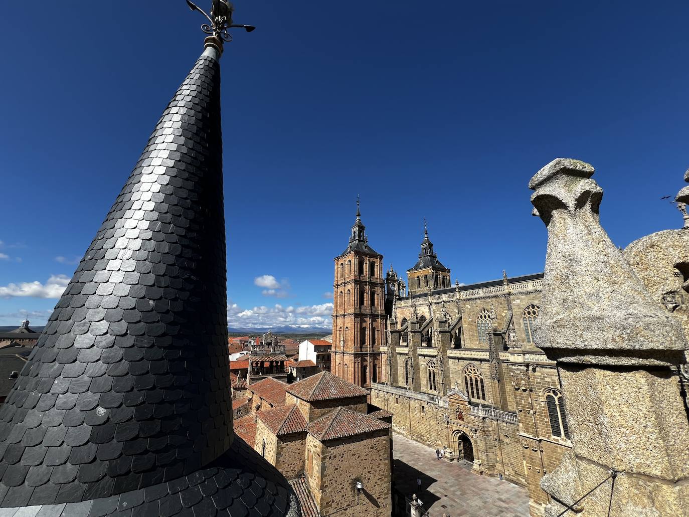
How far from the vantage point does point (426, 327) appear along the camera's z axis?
102 ft

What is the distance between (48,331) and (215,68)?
2935mm

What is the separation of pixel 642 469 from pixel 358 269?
34.2 metres

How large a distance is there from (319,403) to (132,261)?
12542 millimetres

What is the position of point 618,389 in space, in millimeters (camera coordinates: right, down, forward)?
(1911, 916, 1911)

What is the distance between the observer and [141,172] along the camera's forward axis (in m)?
2.51

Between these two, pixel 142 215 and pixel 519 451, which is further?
pixel 519 451

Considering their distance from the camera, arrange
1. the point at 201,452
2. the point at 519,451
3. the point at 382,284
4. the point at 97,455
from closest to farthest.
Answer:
the point at 97,455 < the point at 201,452 < the point at 519,451 < the point at 382,284

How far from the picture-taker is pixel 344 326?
35094 millimetres

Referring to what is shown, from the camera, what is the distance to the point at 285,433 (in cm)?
1143

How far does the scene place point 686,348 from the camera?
5.93 feet

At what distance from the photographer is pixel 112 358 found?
6.05 ft

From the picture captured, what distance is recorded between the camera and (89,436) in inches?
64.8

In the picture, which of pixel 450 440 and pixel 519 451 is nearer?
pixel 519 451

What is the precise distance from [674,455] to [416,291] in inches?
1727

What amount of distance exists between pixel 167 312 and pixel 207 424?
2.94 feet

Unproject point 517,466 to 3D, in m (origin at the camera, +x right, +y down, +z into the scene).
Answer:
(10.82, 13.04, 17.17)

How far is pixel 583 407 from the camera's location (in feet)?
6.67

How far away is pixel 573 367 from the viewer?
6.97ft

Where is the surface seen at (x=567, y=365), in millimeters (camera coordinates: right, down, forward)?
(1749, 838, 2150)

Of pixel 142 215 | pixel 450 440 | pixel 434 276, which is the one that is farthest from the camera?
pixel 434 276

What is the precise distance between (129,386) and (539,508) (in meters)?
14.2

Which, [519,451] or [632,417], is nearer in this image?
[632,417]
